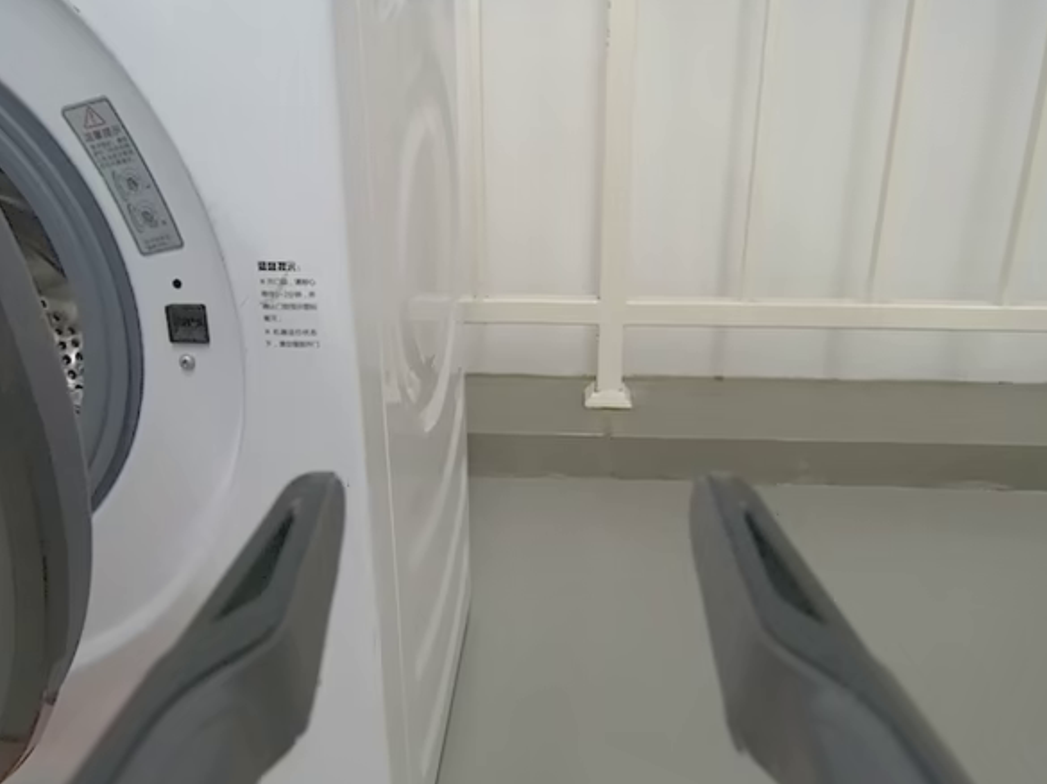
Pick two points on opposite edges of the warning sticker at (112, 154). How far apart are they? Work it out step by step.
True size: about 8.2 cm
Edge pixels: (83, 102), (167, 249)
Size in pixels = sqrt((167 - 83)^2 + (249 - 102)^2) = 169 px
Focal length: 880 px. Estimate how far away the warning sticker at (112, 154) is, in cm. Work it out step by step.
Distance = focal length * true size / size in pixels = 880 * 8.2 / 169 = 42.7 cm
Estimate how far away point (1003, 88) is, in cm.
133.3
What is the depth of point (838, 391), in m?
1.498
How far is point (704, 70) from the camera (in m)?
1.397
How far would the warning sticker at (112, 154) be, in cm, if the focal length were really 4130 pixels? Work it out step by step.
Distance = focal length * true size / size in pixels = 4130 * 8.2 / 169 = 200.4 cm
